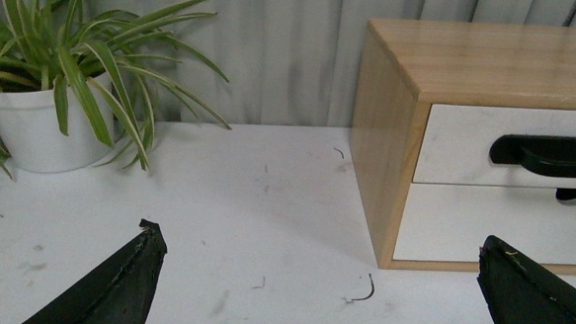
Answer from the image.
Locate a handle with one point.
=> x=548, y=155
